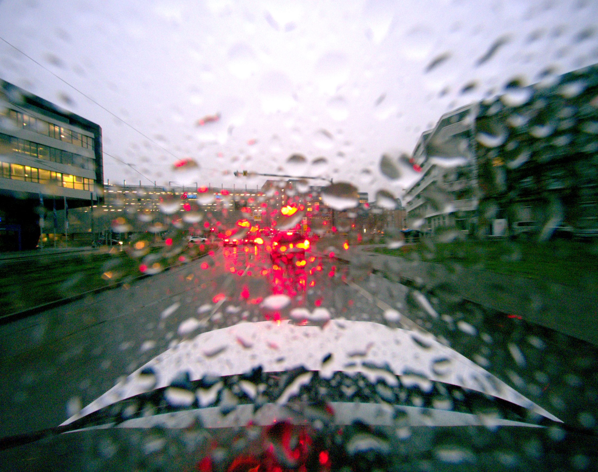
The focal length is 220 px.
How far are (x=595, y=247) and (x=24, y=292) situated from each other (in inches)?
877

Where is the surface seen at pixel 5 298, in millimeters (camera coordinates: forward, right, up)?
(5343, -7103, -1511)

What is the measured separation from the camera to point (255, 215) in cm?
5265

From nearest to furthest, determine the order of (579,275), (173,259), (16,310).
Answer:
(16,310)
(579,275)
(173,259)

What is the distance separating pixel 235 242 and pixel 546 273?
32091 millimetres

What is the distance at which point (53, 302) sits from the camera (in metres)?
4.96

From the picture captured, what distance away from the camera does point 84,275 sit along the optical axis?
878 cm

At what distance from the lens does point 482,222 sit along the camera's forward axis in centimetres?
3062

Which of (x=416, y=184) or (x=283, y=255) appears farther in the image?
(x=416, y=184)

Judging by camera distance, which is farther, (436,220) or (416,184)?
(416,184)

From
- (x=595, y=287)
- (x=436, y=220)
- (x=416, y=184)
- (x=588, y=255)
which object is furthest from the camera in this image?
(x=416, y=184)

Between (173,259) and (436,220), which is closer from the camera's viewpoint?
(173,259)

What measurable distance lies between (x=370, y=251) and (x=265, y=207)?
4039 cm

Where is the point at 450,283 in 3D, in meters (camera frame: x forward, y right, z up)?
(5.99, 3.95, -1.29)

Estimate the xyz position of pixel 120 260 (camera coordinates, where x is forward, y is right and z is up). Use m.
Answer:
(15.06, -12.33, -1.70)

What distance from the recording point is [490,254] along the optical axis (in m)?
11.2

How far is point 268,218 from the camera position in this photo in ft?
175

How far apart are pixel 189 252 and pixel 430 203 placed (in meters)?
42.5

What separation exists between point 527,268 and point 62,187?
178 feet

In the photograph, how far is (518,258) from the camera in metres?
9.28

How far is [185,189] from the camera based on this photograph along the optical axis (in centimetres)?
2123

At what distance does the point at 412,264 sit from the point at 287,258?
19.9 feet

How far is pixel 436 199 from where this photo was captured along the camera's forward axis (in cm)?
3978
